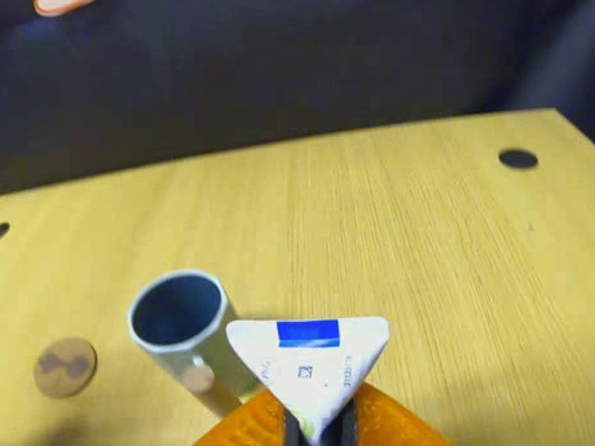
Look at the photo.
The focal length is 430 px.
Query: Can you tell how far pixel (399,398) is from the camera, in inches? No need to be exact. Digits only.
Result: 11
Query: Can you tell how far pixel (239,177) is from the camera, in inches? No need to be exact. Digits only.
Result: 24
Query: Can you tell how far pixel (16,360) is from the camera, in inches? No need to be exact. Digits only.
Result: 15
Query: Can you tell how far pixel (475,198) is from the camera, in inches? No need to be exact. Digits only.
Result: 18
